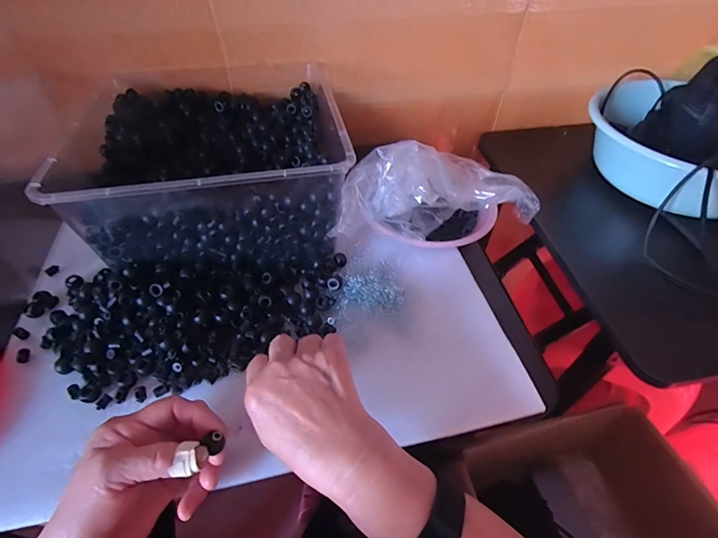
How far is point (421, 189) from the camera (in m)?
0.41
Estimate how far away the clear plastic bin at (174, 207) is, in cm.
49.8
